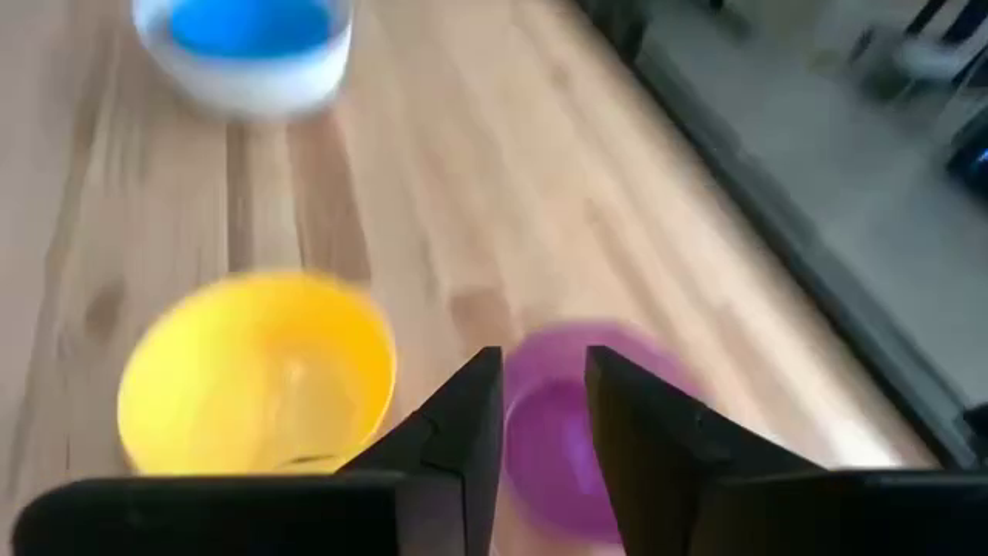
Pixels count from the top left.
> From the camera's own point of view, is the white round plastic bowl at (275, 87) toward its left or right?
Left
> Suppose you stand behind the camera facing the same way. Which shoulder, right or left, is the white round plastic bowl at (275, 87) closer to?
Left
